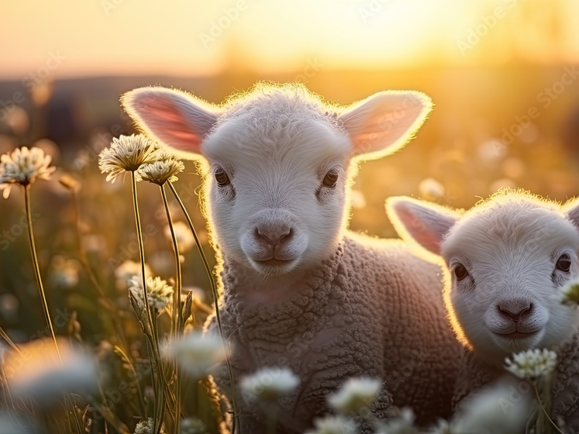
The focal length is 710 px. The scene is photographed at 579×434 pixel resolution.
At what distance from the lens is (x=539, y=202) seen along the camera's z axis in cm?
327

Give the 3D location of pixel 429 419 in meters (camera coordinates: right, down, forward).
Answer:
(0.70, 1.01, 3.51)

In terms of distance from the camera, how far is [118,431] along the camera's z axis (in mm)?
2981

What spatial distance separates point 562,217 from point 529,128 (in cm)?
820

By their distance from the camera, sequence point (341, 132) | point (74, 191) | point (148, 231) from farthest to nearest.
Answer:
point (148, 231)
point (74, 191)
point (341, 132)

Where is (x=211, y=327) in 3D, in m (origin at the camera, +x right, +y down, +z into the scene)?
(-0.38, 0.55, 3.53)

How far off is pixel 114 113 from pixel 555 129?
8252 mm

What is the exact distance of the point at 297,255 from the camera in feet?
10.0

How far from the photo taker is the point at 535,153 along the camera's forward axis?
10.1m

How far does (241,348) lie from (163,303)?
0.81m

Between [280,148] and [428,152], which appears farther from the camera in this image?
[428,152]

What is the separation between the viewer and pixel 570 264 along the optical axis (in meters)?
3.07

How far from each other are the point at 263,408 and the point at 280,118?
4.39 feet

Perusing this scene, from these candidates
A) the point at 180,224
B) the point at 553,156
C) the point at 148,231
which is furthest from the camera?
the point at 553,156

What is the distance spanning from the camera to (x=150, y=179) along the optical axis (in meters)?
2.57

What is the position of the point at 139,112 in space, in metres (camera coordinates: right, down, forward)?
(-0.76, -0.53, 3.63)

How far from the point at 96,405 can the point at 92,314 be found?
2.91 metres

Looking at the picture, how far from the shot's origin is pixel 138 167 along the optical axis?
262cm

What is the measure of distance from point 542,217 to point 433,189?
63.5 inches

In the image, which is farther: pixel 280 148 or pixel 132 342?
pixel 132 342

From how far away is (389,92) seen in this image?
351 centimetres

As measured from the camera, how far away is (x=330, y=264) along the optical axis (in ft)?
11.1
